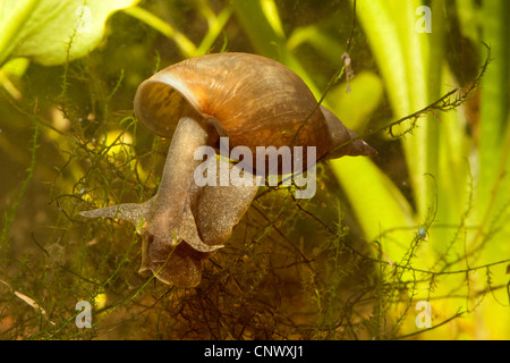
From the image, the width of the snail at column 211, row 120 is estimated at 3.0 cm.
At its longest, the snail shell at column 244, row 103 measures roughly 4.7 cm.
Looking through the camera, the snail at column 211, row 120 is about 13.4 cm away.
